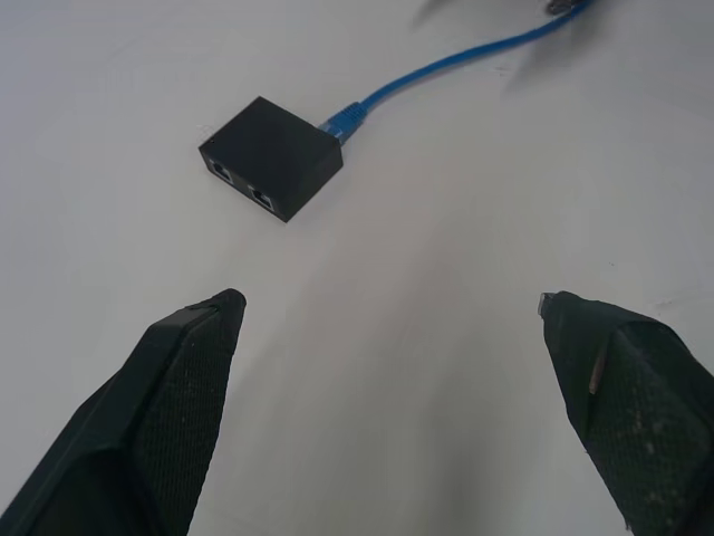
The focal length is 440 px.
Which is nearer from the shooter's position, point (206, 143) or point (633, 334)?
point (633, 334)

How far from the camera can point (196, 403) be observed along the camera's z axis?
75 mm

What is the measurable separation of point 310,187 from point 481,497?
0.478 feet

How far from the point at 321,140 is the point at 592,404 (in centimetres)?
16.7

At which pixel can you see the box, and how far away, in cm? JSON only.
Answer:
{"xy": [271, 155], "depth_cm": 20.6}

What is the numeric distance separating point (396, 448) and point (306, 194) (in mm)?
118

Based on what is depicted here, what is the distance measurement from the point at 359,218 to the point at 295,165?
38 millimetres

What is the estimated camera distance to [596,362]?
7.7cm

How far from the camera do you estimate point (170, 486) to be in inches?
2.56

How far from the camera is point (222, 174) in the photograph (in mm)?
216

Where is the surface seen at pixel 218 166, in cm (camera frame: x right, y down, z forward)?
(-6.7, -5.0, 21.1)

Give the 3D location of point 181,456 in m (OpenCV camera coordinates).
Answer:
(-0.028, 0.029, 0.068)

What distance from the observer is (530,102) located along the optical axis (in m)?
0.230

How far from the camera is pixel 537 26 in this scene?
255 millimetres

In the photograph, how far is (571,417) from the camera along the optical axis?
0.087 meters

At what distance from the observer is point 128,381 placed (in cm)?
6.4

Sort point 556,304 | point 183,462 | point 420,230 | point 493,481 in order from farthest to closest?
point 420,230
point 493,481
point 556,304
point 183,462
